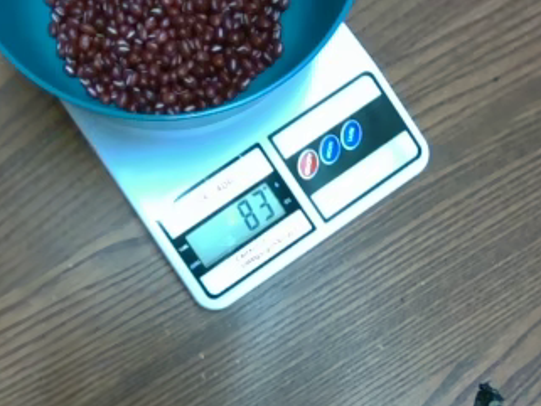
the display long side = 0.052 m
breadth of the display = 0.021 m
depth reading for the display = 0.290 m
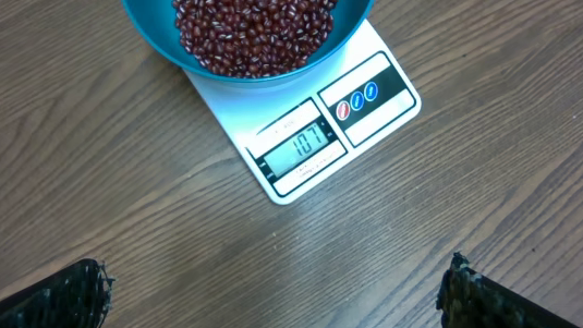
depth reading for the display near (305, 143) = 0.290 m
